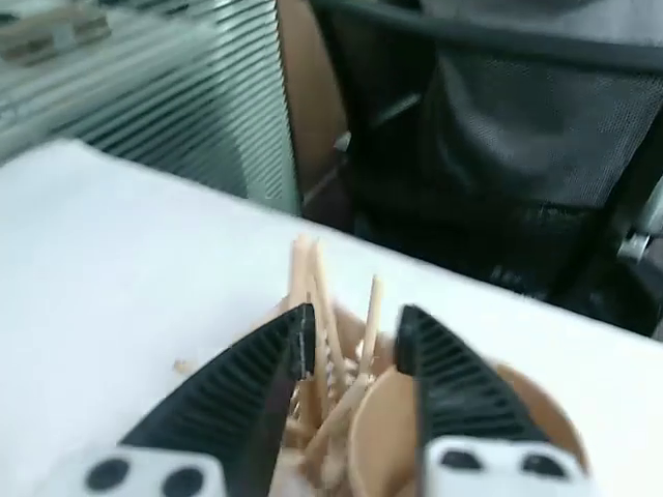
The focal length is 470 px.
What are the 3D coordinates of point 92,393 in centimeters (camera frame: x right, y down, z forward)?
(-20.1, 11.7, 37.8)

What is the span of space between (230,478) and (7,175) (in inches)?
27.18

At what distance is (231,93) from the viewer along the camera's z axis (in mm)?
960

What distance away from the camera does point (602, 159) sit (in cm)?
59.9

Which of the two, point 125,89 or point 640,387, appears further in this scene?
point 125,89

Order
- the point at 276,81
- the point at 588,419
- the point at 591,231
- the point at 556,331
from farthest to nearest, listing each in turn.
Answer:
the point at 276,81, the point at 591,231, the point at 556,331, the point at 588,419

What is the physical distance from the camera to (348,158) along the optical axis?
0.851 metres

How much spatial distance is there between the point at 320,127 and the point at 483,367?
46.66 inches

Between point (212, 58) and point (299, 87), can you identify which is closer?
point (212, 58)

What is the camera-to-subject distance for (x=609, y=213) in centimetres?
63.8

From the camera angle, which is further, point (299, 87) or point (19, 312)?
point (299, 87)

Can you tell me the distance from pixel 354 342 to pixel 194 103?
2.502 feet

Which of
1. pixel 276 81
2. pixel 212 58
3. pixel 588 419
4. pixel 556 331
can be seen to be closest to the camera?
pixel 588 419

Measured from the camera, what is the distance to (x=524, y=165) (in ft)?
2.139

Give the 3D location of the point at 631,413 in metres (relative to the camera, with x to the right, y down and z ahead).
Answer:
(0.220, 0.126, 0.356)

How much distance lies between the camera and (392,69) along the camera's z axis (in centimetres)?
67.8

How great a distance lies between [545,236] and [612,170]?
0.462 feet

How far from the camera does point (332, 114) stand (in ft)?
4.132

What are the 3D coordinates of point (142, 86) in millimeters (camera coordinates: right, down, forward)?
(-337, -274, 790)

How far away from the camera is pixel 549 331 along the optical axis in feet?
1.370

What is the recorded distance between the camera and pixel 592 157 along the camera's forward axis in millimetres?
602

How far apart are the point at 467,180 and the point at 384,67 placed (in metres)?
0.210

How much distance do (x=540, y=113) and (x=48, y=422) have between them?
611mm
